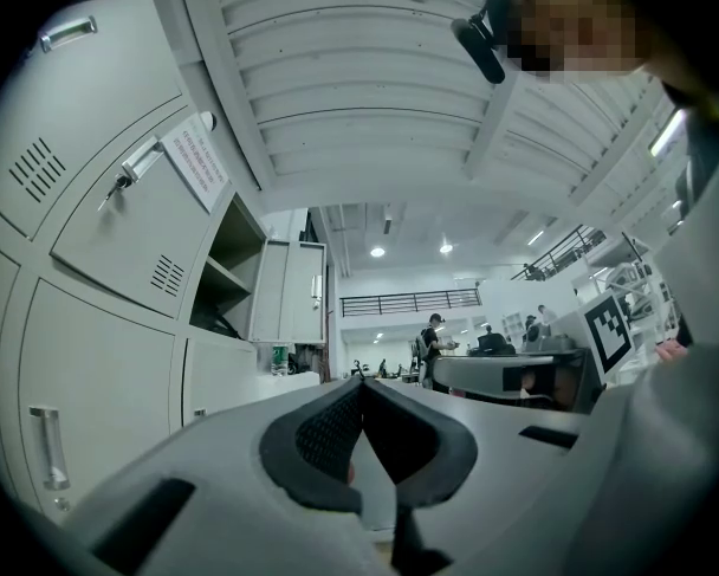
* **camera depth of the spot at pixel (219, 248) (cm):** 67.5
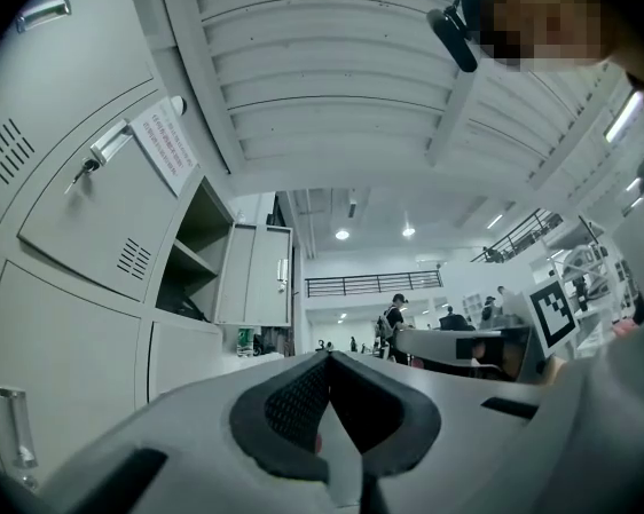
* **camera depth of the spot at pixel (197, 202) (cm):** 55.3
